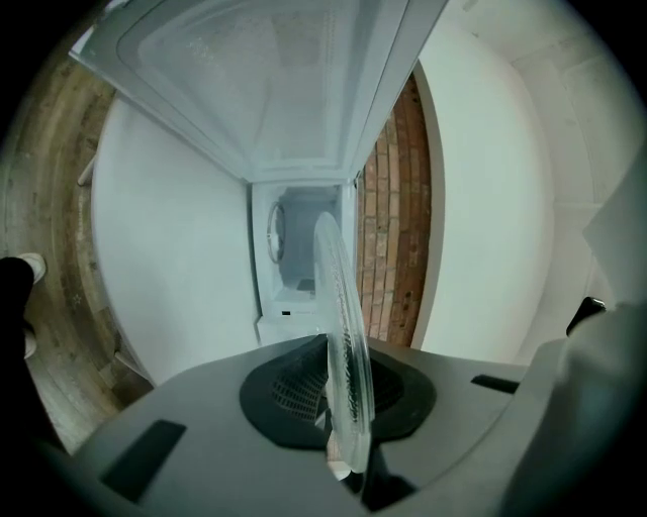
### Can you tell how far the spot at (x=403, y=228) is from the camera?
693 millimeters

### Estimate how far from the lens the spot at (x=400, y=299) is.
759 millimeters

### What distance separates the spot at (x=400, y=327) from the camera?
794 millimeters

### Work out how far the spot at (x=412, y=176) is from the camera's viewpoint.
650 millimeters

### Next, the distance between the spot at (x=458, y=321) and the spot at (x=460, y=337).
154 millimeters

